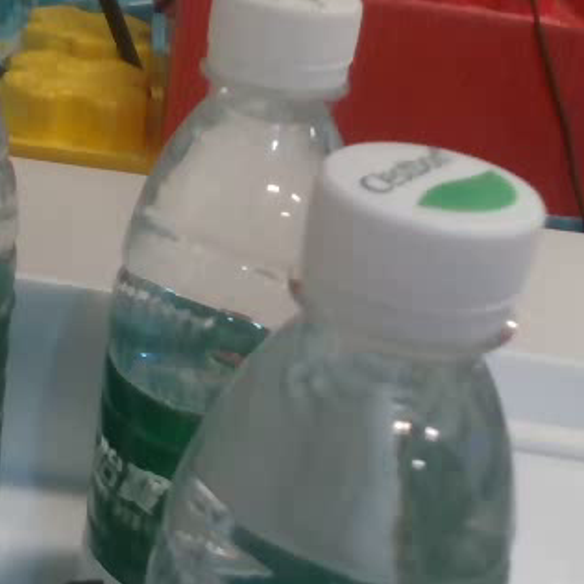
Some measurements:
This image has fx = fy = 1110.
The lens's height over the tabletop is 244 millimetres.
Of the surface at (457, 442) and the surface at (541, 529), the surface at (541, 529) is lower.
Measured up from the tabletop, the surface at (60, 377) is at 46 millimetres.
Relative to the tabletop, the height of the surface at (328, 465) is 151 millimetres.
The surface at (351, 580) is 136 millimetres above the tabletop.
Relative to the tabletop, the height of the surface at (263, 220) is 143 millimetres.
